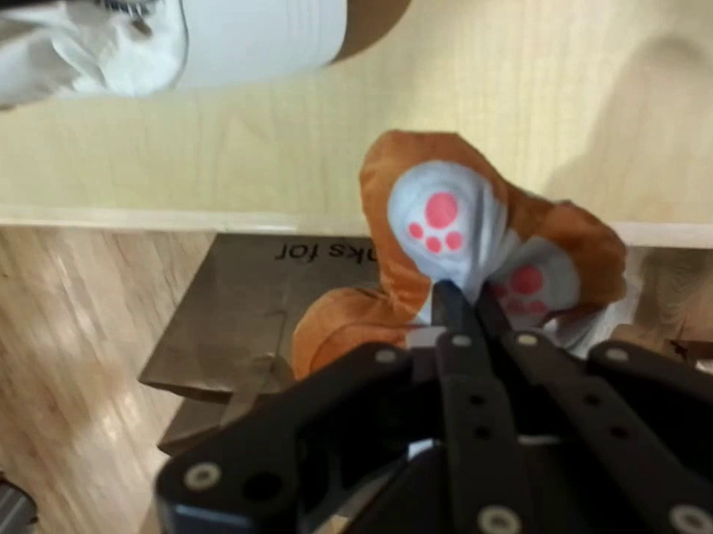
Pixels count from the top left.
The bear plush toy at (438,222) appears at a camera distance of 0.151 m.
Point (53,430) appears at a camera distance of 2.047 m.
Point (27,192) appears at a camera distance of 0.396 m.
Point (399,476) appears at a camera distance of 0.090 m.
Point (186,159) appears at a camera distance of 0.362 m.
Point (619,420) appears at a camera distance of 0.092 m.
